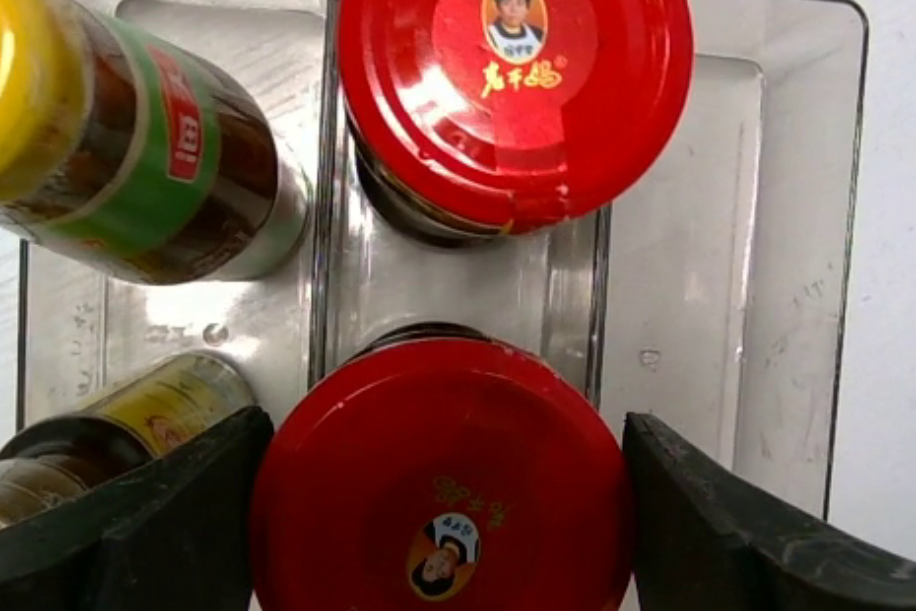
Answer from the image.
Measure the sideways offset of the squat red-lidded jar at pixel (515,26) from the jaws. In millimetres, please. Leave out the unit. Count right as positive. 12
Would the hand remain short of the squat red-lidded jar at pixel (515,26) following a 20 mm forward move along its axis? Yes or no? Yes
